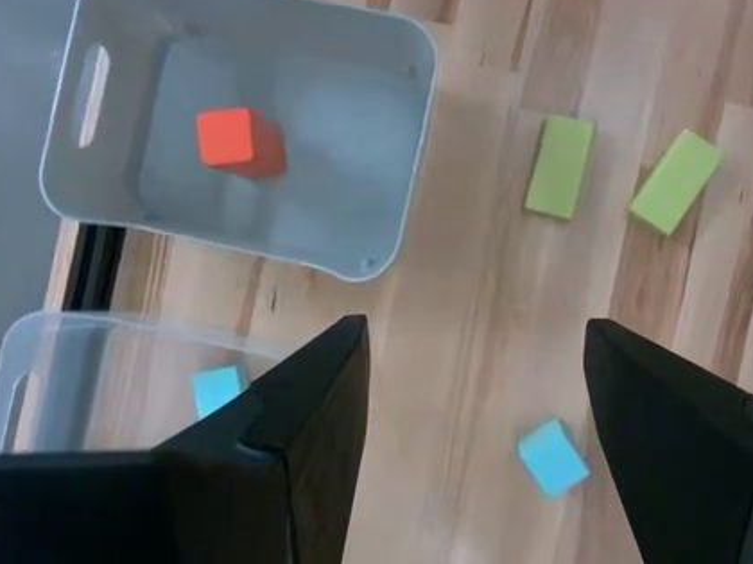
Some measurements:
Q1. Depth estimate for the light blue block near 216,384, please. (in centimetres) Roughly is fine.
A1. 35 centimetres

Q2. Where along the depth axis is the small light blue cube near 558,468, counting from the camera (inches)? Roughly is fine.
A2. 13 inches

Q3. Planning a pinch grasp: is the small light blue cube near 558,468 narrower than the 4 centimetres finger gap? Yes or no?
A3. yes

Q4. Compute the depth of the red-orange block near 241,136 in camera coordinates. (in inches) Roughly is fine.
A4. 12 inches

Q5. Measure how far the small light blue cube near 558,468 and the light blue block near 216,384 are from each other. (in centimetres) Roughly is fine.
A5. 21 centimetres

